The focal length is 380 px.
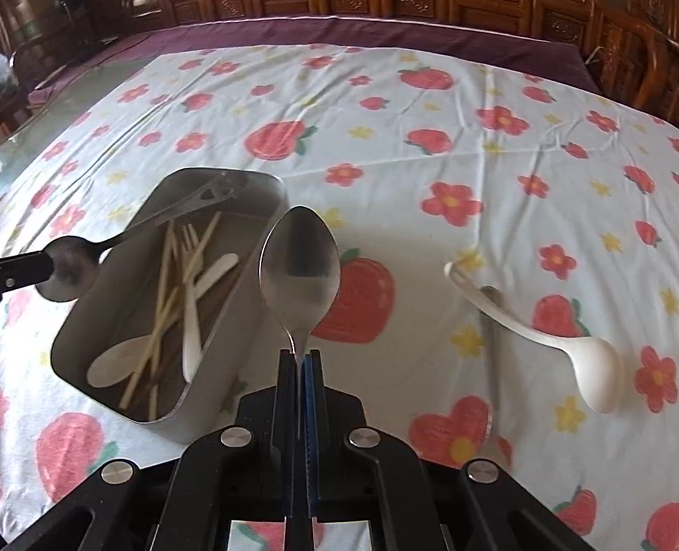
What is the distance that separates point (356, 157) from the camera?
0.38 m

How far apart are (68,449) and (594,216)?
512 mm

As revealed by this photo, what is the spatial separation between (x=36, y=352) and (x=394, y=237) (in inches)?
13.57

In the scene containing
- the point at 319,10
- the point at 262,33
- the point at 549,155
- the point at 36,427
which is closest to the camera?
the point at 36,427

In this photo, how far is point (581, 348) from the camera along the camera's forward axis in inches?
8.65

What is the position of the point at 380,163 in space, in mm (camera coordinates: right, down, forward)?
(43, -112, 372)

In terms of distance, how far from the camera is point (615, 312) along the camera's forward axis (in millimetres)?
255

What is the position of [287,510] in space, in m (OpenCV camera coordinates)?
(-0.009, 0.048, 0.067)

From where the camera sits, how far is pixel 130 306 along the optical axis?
285mm

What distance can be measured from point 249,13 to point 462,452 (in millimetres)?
1499

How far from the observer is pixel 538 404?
0.22m

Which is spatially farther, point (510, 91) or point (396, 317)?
point (510, 91)

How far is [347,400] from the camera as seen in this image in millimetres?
98

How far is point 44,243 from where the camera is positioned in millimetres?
349

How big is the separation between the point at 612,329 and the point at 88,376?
405 millimetres

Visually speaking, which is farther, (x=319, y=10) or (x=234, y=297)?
(x=319, y=10)

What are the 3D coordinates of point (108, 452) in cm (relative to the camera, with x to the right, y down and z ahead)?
(-16.2, 13.0, 21.4)

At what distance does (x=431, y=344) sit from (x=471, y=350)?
0.096 ft

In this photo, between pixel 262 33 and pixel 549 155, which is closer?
pixel 549 155

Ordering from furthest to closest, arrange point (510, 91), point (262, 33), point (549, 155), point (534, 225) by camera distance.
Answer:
point (262, 33) → point (510, 91) → point (549, 155) → point (534, 225)

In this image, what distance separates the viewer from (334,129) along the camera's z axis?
0.42 meters

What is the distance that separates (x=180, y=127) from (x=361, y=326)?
383 millimetres

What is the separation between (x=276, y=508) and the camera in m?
0.07
